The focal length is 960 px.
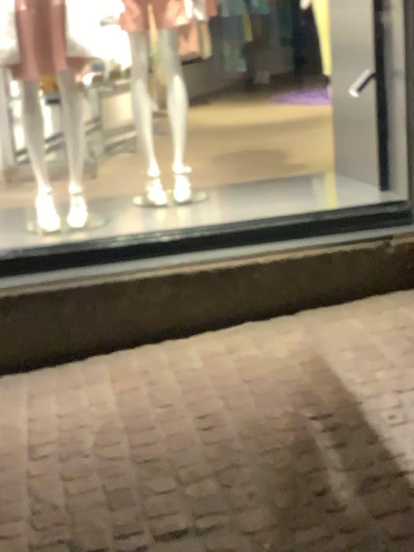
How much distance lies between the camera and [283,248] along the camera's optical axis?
3.97m

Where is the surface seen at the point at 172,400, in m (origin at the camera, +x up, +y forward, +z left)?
(-0.42, 3.35, 0.12)

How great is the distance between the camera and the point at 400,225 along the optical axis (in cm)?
411

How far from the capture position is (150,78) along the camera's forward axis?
4.43 m

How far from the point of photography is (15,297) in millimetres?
3768

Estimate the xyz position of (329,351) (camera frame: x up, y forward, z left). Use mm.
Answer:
(-273, 3557, -447)

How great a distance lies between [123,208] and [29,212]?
44 cm

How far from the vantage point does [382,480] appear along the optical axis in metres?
2.66

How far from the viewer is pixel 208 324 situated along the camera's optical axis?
3.95 m

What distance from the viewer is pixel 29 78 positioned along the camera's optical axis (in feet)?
13.0

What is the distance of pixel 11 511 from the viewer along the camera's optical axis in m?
2.78

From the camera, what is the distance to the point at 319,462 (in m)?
2.80

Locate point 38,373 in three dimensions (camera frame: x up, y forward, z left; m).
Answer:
(-0.37, 3.76, 0.65)
